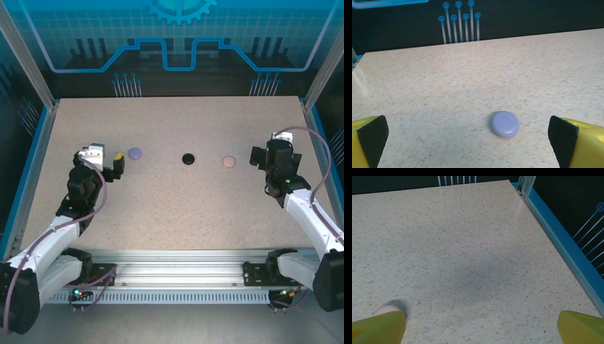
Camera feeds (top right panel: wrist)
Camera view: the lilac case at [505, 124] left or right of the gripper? right
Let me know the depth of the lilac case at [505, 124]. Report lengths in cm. around 28.8 centimetres
